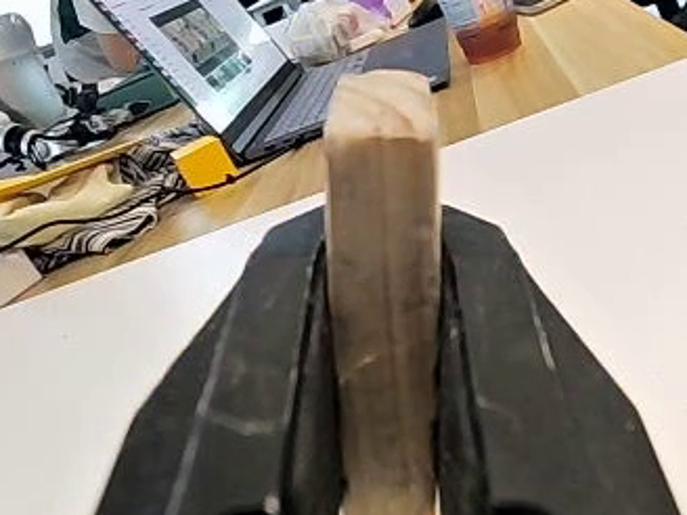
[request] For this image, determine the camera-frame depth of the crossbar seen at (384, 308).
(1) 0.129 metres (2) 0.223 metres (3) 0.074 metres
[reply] (3) 0.074 metres
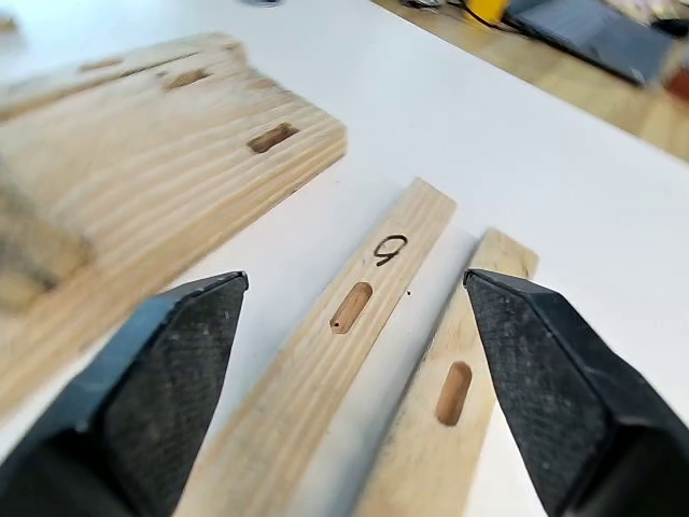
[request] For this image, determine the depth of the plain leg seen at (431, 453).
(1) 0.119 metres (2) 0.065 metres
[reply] (1) 0.119 metres
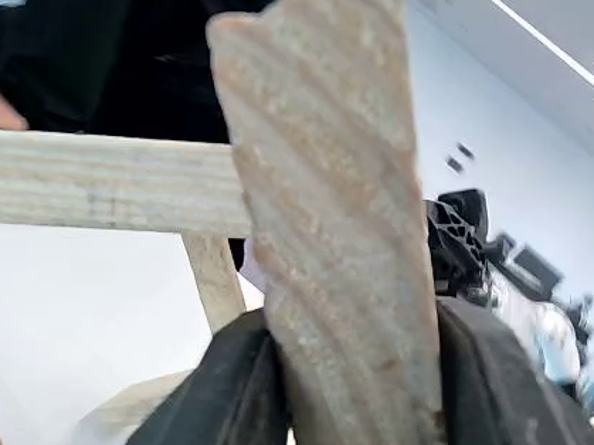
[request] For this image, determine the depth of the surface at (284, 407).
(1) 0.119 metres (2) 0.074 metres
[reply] (2) 0.074 metres
